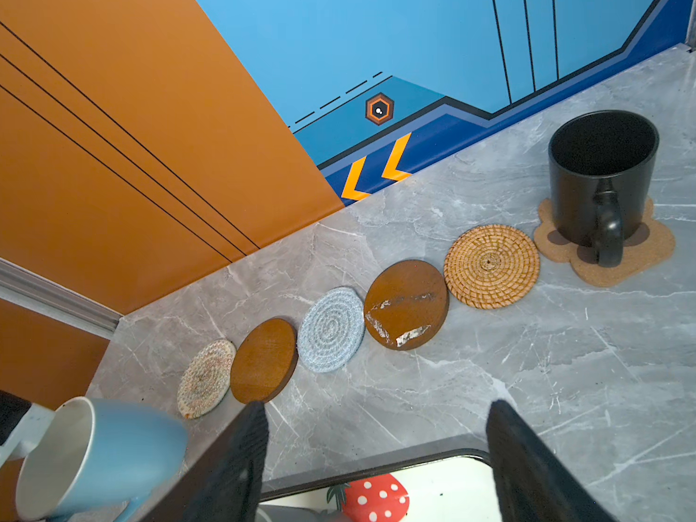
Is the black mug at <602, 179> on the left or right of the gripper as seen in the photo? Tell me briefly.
Aligning the TCP with the black mug at <602, 179> requires a shift to the right.
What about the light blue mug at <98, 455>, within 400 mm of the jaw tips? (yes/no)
yes
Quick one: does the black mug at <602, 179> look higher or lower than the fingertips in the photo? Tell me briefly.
In the photo, the black mug at <602, 179> appears higher than the fingertips.
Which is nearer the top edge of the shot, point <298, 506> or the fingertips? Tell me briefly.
The fingertips are closer to the top edge than point <298, 506>.
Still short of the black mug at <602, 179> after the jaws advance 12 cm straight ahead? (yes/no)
yes
